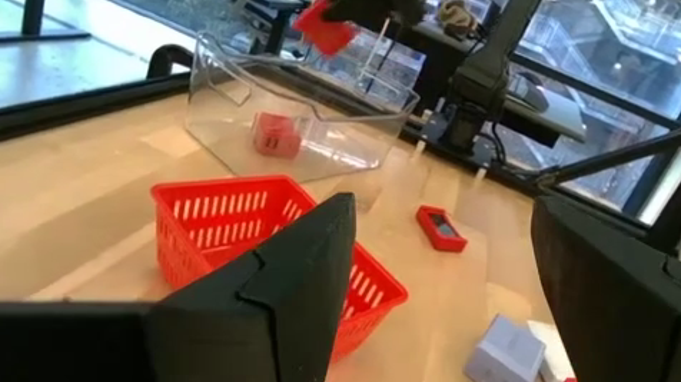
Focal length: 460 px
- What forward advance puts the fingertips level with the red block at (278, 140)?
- 34.8cm
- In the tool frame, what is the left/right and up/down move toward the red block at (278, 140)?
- 13.6cm left / 11.4cm down
